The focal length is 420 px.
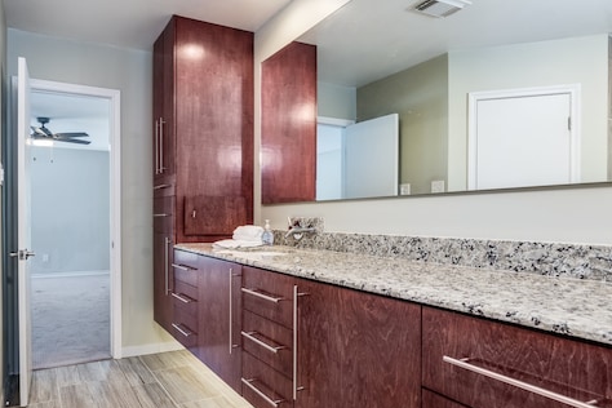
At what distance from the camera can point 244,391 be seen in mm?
1798

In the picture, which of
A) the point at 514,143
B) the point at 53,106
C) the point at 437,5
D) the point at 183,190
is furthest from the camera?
the point at 53,106

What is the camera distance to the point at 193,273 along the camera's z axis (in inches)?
93.7

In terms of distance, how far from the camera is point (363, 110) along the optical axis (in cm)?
221

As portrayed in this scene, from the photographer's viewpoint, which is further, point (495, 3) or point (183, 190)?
point (183, 190)

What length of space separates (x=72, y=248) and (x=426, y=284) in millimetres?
7906

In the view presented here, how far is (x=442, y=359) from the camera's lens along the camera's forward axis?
1.00 metres

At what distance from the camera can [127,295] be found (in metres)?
3.27

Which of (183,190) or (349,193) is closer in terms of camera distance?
(349,193)

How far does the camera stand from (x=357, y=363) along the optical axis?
122 cm

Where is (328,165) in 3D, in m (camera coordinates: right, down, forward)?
(0.12, -0.22, 2.44)

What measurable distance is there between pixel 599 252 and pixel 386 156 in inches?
37.5

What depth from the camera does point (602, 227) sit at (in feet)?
4.28

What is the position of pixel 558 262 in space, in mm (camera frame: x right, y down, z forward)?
(760, 177, 1375)

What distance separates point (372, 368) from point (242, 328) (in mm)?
794

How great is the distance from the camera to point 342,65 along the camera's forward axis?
2.32m

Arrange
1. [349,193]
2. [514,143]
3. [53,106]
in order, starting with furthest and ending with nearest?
[53,106]
[349,193]
[514,143]

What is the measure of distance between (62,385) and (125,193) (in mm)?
1434

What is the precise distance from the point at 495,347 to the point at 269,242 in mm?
1866

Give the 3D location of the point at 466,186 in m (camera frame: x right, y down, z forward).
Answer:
(0.60, -0.07, 1.66)

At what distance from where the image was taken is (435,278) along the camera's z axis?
1.33 metres

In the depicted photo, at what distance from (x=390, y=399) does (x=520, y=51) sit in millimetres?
1188

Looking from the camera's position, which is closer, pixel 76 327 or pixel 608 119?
pixel 608 119
